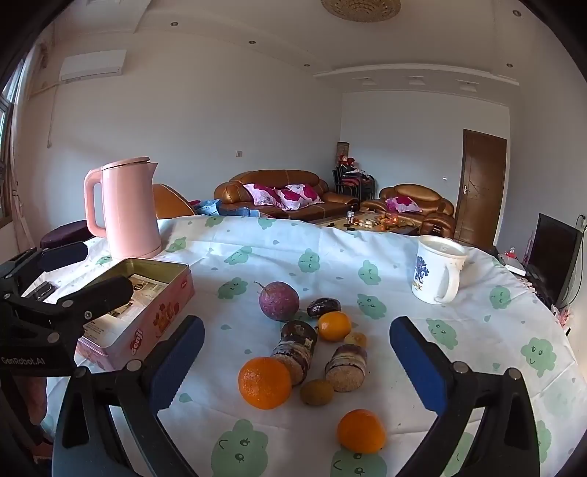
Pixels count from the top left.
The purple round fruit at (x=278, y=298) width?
Probably around 5.0 centimetres.
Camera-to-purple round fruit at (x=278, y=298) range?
It's 26.7 centimetres away.
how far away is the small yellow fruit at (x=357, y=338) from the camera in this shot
22.8 centimetres or so.
